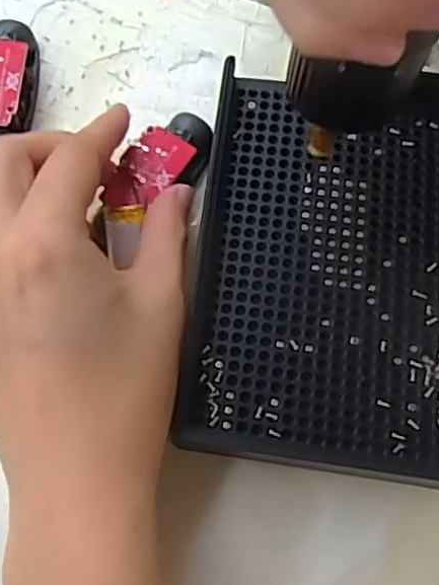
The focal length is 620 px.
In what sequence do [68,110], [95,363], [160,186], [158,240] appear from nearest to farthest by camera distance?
[95,363] → [158,240] → [160,186] → [68,110]

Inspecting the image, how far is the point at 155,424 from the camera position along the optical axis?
0.167m

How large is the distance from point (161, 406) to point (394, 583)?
0.097 m

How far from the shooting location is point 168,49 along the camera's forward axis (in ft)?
0.838

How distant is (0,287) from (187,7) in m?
0.165

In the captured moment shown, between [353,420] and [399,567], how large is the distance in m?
0.049

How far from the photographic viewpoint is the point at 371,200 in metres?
0.222

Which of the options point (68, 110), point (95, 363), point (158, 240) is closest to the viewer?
point (95, 363)

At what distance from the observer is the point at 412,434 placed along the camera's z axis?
19.9 centimetres

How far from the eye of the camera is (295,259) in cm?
21.5

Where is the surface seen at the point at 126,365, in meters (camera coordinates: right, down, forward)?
(-0.025, 0.020, 0.166)

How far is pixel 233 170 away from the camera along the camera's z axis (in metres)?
0.223

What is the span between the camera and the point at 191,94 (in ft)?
0.823

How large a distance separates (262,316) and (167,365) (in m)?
0.045

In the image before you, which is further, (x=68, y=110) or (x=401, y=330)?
(x=68, y=110)

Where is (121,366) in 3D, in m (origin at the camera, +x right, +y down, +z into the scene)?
(-0.026, 0.020, 0.164)

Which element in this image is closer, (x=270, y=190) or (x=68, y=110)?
(x=270, y=190)

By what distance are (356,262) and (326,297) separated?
1.7cm

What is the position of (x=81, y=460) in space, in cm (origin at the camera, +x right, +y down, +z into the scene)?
(-3.6, 4.4, 16.1)

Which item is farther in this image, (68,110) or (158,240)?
(68,110)

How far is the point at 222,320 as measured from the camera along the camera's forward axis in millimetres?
207

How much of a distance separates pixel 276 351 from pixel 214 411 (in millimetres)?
28

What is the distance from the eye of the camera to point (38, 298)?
158mm
